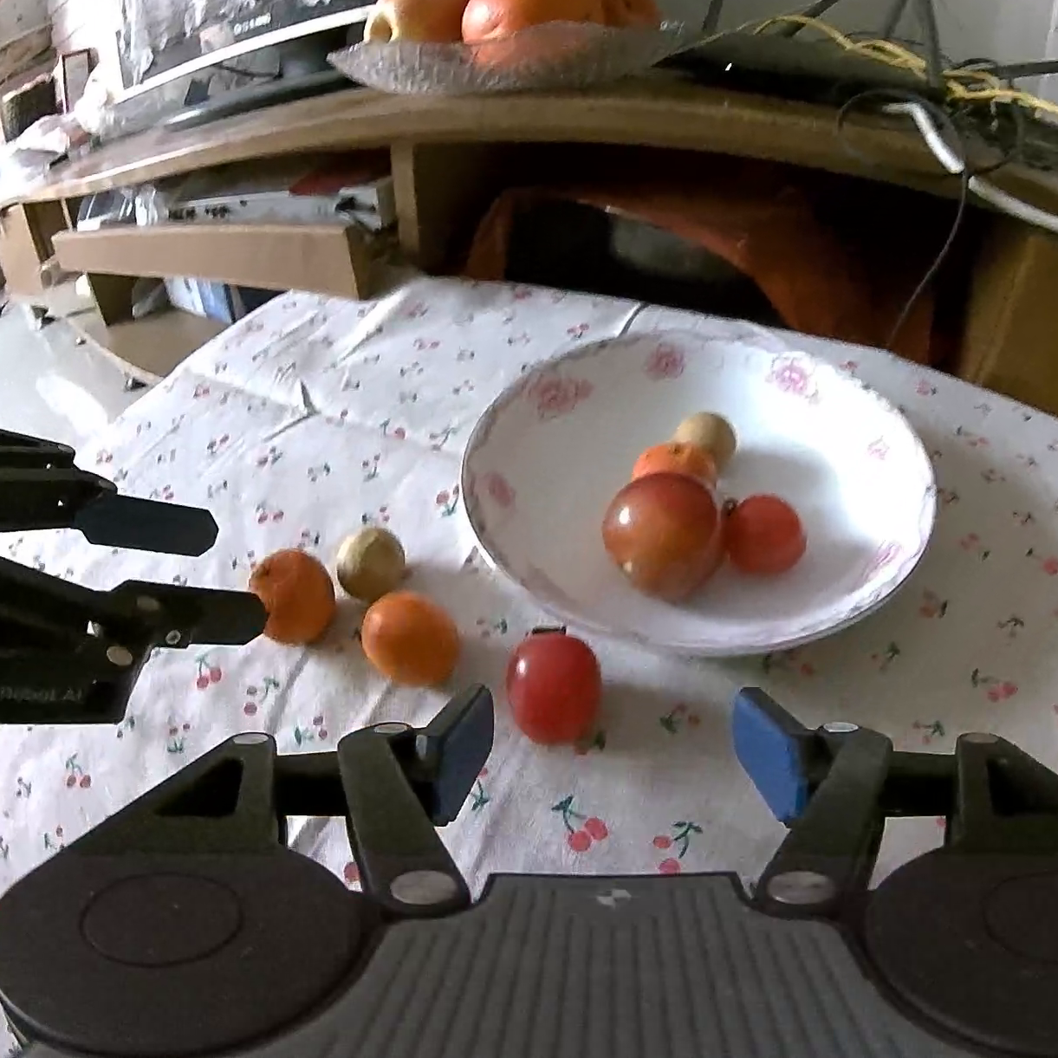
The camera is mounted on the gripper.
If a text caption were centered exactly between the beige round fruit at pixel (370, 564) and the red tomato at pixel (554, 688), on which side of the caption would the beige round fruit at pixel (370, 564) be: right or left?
Left
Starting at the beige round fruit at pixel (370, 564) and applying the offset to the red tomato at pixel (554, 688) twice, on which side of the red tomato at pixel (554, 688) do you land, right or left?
Right
